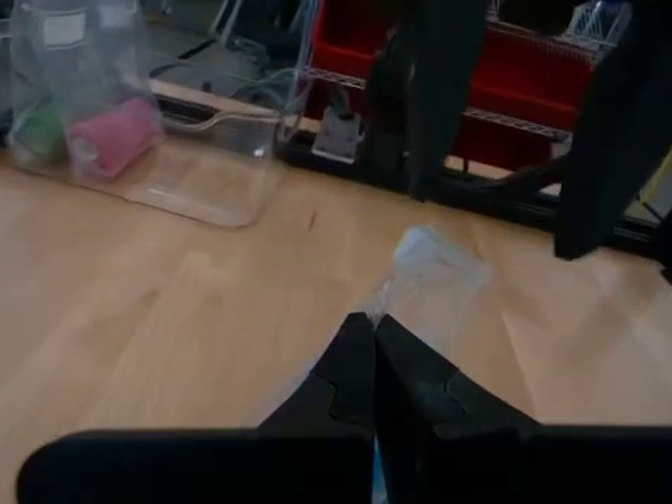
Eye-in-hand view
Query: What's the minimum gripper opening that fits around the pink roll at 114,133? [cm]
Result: Maybe 5.1 centimeters.
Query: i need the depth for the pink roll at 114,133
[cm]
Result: Its depth is about 40.7 centimeters.
